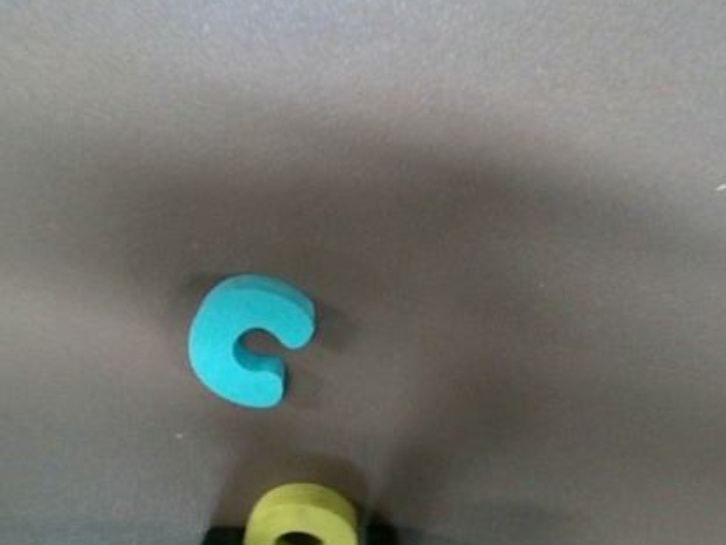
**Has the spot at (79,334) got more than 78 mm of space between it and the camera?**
Yes

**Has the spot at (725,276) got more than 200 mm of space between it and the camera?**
No

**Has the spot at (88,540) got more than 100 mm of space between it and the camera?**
Yes

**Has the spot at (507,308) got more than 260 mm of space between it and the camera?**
No

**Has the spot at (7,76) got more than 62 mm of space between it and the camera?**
Yes

